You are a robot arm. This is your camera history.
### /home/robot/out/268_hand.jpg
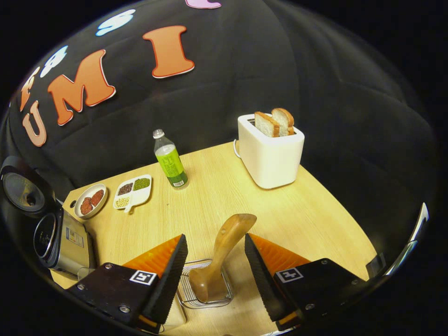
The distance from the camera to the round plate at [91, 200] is 42.8 centimeters.
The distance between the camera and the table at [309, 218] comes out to 29.8 centimeters.
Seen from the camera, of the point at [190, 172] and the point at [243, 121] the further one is the point at [190, 172].
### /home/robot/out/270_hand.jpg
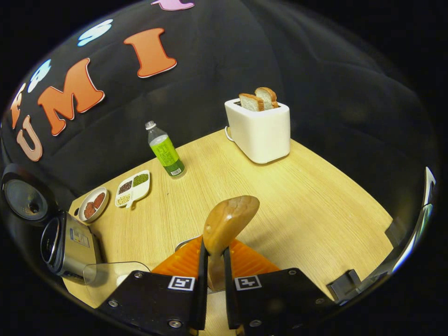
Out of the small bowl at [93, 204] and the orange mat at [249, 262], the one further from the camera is the small bowl.
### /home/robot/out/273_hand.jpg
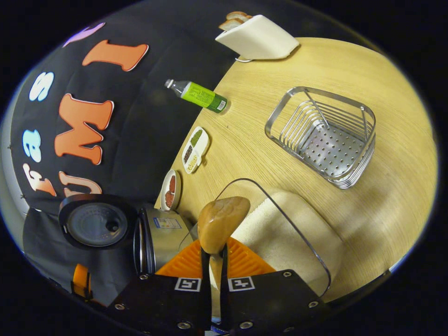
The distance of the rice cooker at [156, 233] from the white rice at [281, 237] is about 23.7 centimeters.
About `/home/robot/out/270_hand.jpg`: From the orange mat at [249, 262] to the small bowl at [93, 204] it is 66.5 centimeters.
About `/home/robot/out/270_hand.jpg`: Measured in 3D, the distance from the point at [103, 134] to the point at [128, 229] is 46.9 centimeters.
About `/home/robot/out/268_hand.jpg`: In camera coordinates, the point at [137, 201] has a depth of 41.4 centimeters.
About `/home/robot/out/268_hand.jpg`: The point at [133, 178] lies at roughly 51.4 centimeters from the camera.
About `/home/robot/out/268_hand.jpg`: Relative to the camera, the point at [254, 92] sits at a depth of 54.3 centimeters.
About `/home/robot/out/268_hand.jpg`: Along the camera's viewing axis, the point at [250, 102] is 57.2 centimeters out.
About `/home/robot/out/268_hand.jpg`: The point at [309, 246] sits 23.9 centimeters from the camera.
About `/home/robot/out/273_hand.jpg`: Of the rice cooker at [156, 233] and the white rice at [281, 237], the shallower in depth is the white rice.
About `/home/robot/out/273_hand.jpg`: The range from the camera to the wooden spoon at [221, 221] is 9.5 centimeters.
